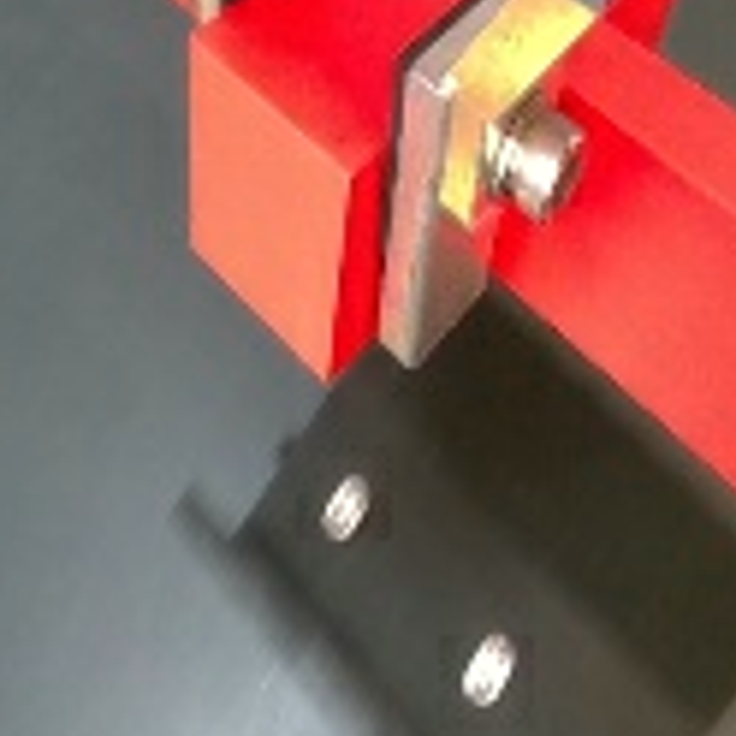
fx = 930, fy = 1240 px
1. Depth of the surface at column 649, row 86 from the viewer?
About 14.6 cm
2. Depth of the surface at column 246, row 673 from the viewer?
About 26.4 cm
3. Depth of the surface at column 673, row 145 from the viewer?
About 14.0 cm
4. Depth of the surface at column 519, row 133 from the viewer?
About 12.5 cm
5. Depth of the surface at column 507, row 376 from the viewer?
About 24.4 cm
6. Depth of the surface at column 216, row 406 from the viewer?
About 28.7 cm
